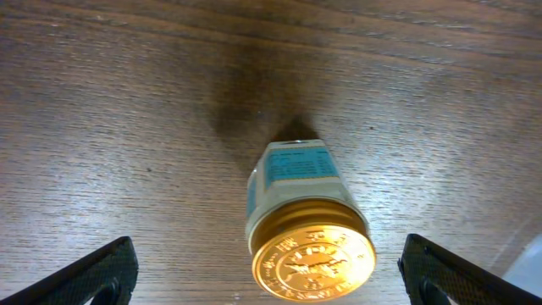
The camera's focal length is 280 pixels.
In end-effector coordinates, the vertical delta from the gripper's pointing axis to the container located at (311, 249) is 11 mm up.
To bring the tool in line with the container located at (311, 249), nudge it right.
